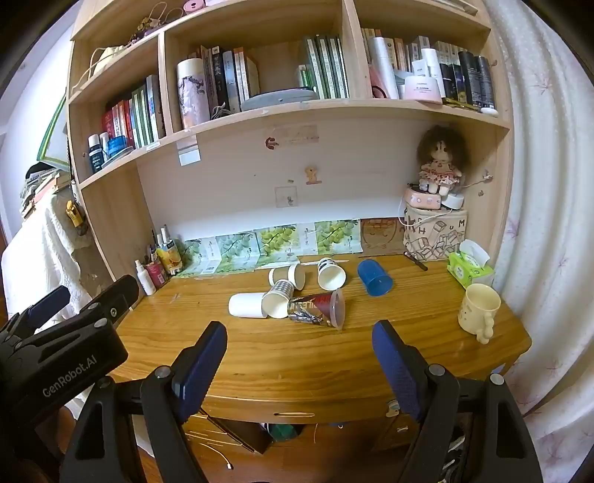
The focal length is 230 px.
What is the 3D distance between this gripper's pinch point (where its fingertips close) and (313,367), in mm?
322

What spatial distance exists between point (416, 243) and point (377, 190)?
8.33 inches

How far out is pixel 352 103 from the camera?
326 mm

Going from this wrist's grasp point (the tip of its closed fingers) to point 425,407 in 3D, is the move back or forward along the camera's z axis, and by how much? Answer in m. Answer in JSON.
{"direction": "back", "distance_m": 0.070}

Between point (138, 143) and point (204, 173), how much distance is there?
256 mm

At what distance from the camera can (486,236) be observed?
492mm

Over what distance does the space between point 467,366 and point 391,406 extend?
0.560 feet

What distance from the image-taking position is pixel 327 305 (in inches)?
17.37

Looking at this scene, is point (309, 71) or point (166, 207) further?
point (166, 207)

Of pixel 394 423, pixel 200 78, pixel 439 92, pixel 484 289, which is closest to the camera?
pixel 439 92

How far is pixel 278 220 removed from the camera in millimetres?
760

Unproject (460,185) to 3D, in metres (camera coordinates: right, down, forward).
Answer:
(0.491, -0.236, 0.549)

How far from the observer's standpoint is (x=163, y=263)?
0.743m

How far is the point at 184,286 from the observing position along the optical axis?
27.87 inches

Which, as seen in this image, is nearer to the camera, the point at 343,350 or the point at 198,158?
the point at 343,350

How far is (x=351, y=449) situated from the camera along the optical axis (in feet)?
2.421

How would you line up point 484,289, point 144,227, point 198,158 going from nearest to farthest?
1. point 484,289
2. point 198,158
3. point 144,227

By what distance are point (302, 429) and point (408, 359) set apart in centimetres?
107.4

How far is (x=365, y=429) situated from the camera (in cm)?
80.7

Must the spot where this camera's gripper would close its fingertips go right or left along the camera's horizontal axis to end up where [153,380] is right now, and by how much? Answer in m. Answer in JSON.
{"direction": "left", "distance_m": 0.057}

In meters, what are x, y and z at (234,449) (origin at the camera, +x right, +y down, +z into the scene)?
(-0.286, 0.806, 0.715)

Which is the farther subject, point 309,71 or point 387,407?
point 309,71

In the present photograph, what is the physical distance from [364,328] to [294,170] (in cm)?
50.0

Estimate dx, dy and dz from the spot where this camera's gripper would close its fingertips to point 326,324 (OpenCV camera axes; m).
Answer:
(0.053, 0.090, 0.330)

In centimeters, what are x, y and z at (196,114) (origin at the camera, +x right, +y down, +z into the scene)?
(-21.2, -30.1, 35.9)

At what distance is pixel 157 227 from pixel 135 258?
0.569 ft

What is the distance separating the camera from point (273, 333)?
49.5cm
